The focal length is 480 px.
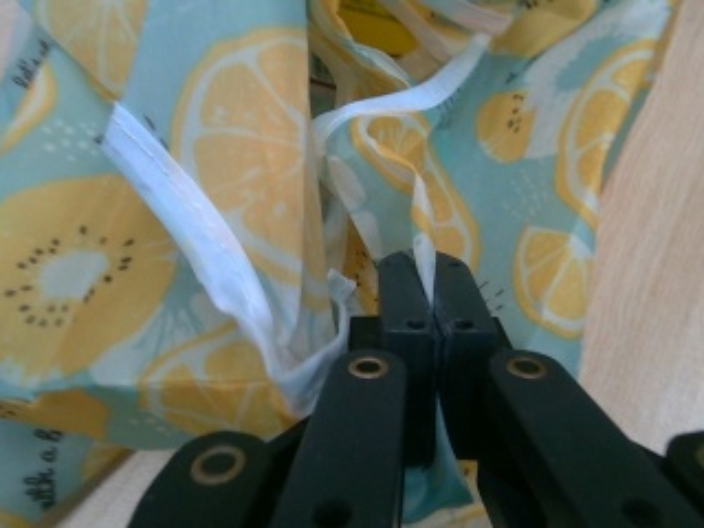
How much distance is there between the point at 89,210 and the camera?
97 mm

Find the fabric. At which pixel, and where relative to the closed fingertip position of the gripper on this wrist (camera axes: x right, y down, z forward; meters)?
[236,133], offset (-0.033, -0.029, -0.034)

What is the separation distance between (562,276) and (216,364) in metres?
0.07

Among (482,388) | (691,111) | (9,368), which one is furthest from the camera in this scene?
(691,111)

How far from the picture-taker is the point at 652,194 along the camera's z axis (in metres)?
0.16

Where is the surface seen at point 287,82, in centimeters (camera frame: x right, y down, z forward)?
(-1.1, -3.1, 8.2)

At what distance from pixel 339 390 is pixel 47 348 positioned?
0.220 feet

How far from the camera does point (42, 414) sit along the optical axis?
0.10m

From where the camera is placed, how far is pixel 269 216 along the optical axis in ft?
0.26

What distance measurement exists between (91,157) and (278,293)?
0.150ft

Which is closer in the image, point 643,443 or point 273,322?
point 273,322

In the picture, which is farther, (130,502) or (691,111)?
(691,111)

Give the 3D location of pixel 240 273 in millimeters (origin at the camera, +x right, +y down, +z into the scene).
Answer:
(-18, 2, 77)

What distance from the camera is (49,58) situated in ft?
0.31

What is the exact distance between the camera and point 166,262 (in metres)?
0.10

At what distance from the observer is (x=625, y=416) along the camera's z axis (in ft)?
0.43

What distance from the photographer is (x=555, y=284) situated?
0.09m

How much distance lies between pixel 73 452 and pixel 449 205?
10.8 cm
